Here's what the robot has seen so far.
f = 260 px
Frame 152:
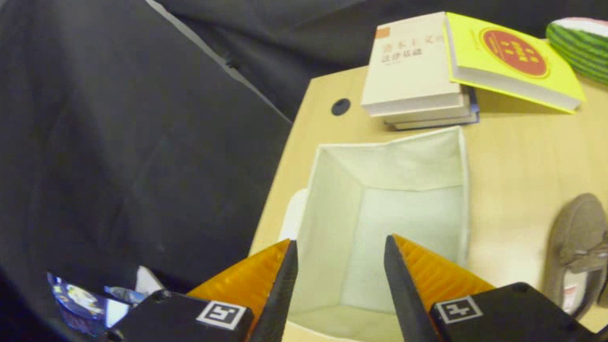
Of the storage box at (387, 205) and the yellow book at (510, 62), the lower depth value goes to the yellow book.
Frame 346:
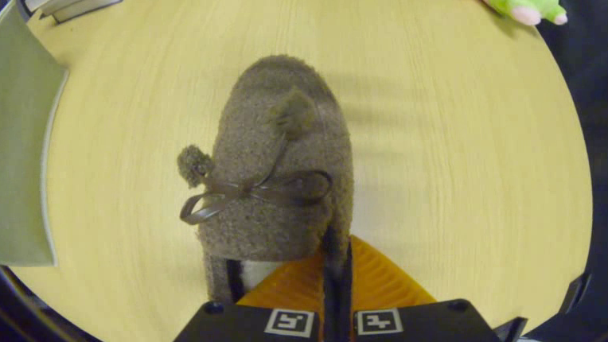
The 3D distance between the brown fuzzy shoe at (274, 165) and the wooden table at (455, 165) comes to 0.164 meters.
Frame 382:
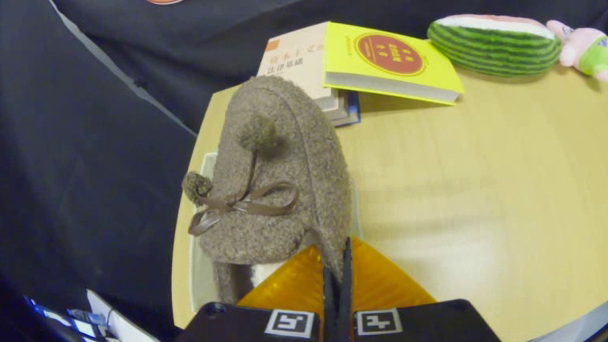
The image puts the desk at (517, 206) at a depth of 0.284 meters.
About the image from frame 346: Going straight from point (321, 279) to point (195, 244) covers 0.108 meters.
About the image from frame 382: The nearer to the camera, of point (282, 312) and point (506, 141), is point (282, 312).
